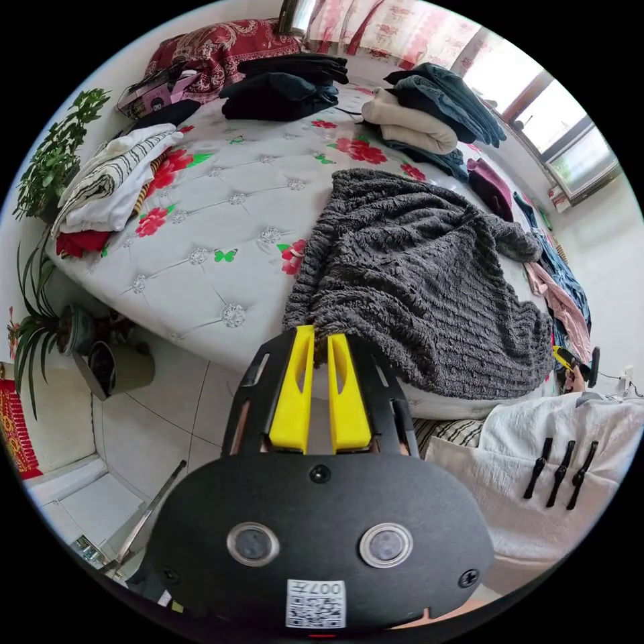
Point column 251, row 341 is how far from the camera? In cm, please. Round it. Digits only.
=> 26
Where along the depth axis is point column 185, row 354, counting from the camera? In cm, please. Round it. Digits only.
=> 102
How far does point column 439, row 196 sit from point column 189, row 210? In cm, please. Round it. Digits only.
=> 55
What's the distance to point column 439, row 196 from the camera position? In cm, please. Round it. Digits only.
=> 34
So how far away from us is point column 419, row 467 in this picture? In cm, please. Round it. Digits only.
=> 5
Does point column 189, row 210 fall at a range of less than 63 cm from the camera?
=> Yes
